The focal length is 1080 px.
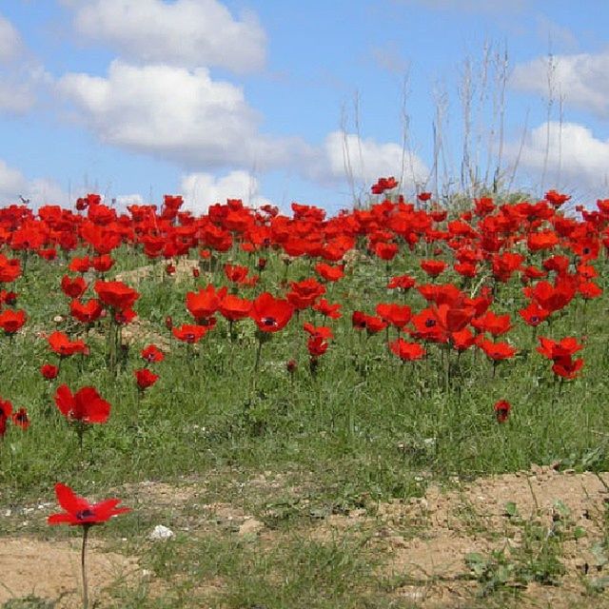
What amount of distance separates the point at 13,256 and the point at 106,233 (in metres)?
3.19

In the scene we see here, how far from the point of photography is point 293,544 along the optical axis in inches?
160

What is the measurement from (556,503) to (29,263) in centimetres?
710

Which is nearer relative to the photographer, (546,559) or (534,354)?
(546,559)

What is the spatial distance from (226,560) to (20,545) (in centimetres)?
81

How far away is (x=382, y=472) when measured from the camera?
475 centimetres

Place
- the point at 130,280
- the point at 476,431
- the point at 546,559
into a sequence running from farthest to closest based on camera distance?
1. the point at 130,280
2. the point at 476,431
3. the point at 546,559

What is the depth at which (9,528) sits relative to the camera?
180 inches

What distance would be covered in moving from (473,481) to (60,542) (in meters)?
1.76

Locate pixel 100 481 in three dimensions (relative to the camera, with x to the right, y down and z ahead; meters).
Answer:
(-0.97, 0.84, 5.12)

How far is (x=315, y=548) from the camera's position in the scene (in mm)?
3963

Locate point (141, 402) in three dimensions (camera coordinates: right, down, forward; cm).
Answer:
(-91, 55, 599)

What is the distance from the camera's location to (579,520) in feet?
13.6

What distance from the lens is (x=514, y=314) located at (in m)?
8.38

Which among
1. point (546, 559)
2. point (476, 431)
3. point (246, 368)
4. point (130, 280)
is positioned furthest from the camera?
point (130, 280)

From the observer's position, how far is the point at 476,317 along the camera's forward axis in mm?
5926

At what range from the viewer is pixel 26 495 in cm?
500

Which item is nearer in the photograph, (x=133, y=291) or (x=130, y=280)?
(x=133, y=291)

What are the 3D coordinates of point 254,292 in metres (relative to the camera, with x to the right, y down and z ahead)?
(-0.41, -0.10, 8.84)

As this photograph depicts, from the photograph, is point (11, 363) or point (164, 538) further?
point (11, 363)

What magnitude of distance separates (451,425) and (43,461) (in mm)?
1998

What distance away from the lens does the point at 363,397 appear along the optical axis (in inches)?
237

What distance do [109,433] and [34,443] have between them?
0.38 m
